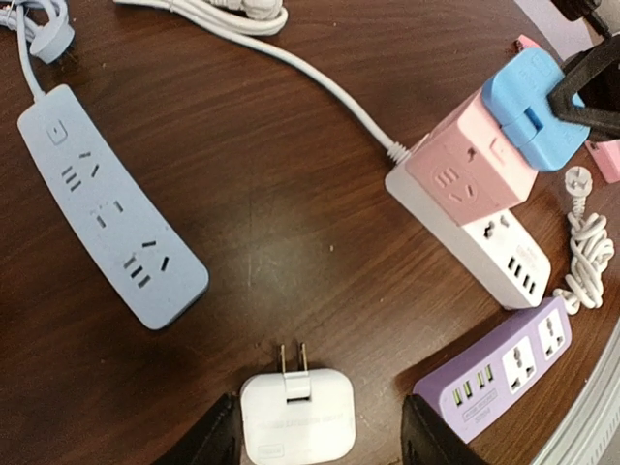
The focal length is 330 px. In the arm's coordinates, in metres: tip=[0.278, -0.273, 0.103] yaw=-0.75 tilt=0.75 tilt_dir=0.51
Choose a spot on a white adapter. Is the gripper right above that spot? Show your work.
White adapter: pixel (297, 414)
Where the gripper would land: (280, 376)
Gap right in the picture ≈ 0.010 m
Gap up in the picture ≈ -0.022 m
Picture right, in the arm's axes = (cos(yaw), sin(yaw)) = (cos(-0.75), sin(-0.75)) = (0.732, -0.682)
Picture up, in the arm's axes = (-sin(yaw), cos(yaw)) = (0.682, 0.732)
Move = gap right × picture right + gap up × picture up = 0.010 × (0.732, -0.682) + (-0.022) × (0.682, 0.732) = (-0.008, -0.023) m
Goal = tip + move = (0.278, -0.273) + (-0.008, -0.023) = (0.270, -0.296) m
Distance to move = √((-0.008)² + (-0.023)²) = 0.024 m
Lined up (within 0.02 m)? 0.024 ≥ 0.02, so no
